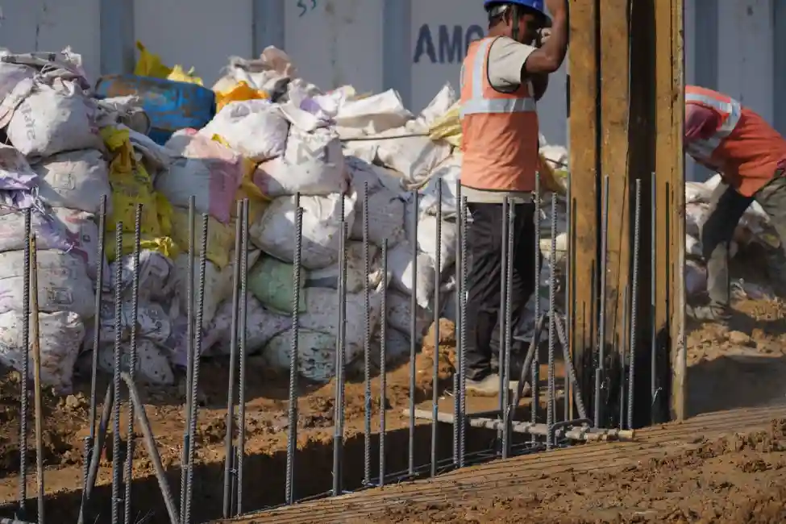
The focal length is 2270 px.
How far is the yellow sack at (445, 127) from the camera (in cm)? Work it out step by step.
Opposite edges: (456, 102), (455, 147)
Real size ≈ 25.2 cm
Size in pixels = √((456 - 455)² + (147 - 102)²) = 45 px
Distance from the camera = focal length × real size / size in pixels = 2270 × 25.2 / 45 = 1271.2 cm
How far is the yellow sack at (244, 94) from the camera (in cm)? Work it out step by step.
Opposite edges: (216, 109), (267, 94)
Real size ≈ 30.4 cm
Size in pixels = √((267 - 216)² + (109 - 94)²) = 53 px
Distance from the camera = focal length × real size / size in pixels = 2270 × 30.4 / 53 = 1302.0 cm
